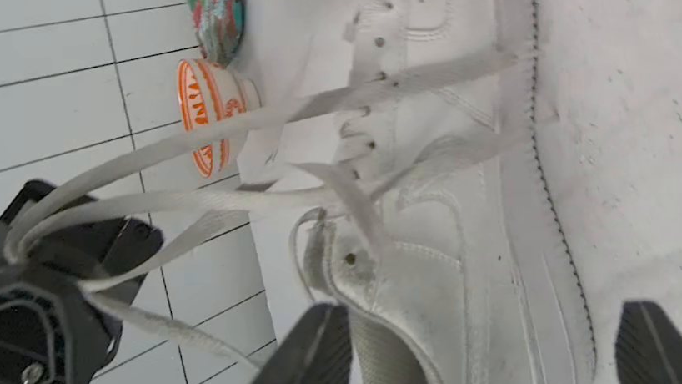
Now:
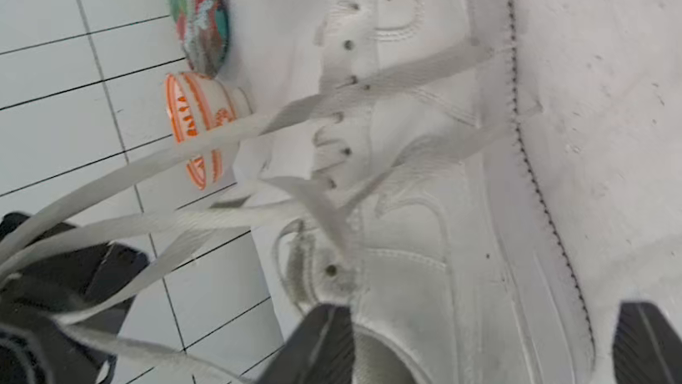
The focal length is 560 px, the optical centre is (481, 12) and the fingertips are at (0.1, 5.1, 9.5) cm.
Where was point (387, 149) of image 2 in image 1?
[410, 146]
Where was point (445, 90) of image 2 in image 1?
[469, 93]
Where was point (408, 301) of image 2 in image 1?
[423, 294]
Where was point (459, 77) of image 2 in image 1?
[483, 81]
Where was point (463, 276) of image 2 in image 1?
[475, 275]
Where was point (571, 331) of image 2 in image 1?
[575, 339]
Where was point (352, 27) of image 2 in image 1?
[384, 24]
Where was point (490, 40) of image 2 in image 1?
[514, 48]
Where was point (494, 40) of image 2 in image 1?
[518, 48]
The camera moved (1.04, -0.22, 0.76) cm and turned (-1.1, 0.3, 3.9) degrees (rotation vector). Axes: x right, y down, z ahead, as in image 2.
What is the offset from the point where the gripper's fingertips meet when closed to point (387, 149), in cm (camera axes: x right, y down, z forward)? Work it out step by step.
Match in image 1: (410, 146)
Lens distortion: small
With the camera's turn undone = (410, 146) rotated by (1.1, -0.3, -3.9) degrees = (416, 139)
Shift in x = 416 - 387 = 29 px
Pixels from centre = 416 - 481 = -65 px
Depth = (focal length * move right - pixels from centre * move ahead) / shift = (560 * 1.04 - (-65) * 0.76) / 29 = (582.4 - (-49.4)) / 29 = 631.8 / 29 = 21.8 cm
Right of the camera ~ -3.6 cm
Down from the camera ~ 5.0 cm
Offset = (right, down, depth) - fingertips = (-3.6, 5.0, 21.8) - (0.1, 5.1, 9.5) = (-3.7, -0.1, 12.3) cm
If I closed now, would that point be between the fingertips? no
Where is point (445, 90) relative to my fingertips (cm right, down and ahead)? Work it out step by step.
Match in image 1: (469, 93)
Lens distortion: small
With the camera's turn undone = (469, 93) rotated by (1.1, -0.3, -3.9) degrees = (471, 83)
Shift in x = 471 - 445 = 26 px
Pixels from centre = 471 - 481 = -10 px
Depth = (focal length * move right - pixels from centre * move ahead) / shift = (560 * 1.04 - (-10) * 0.76) / 26 = (582.4 - (-7.6)) / 26 = 590 / 26 = 22.7 cm
Right of the camera ~ -1.4 cm
Down from the camera ~ 2.9 cm
Offset = (right, down, depth) - fingertips = (-1.4, 2.9, 22.7) - (0.1, 5.1, 9.5) = (-1.5, -2.2, 13.2) cm
If I closed now, would that point be between the fingertips? no
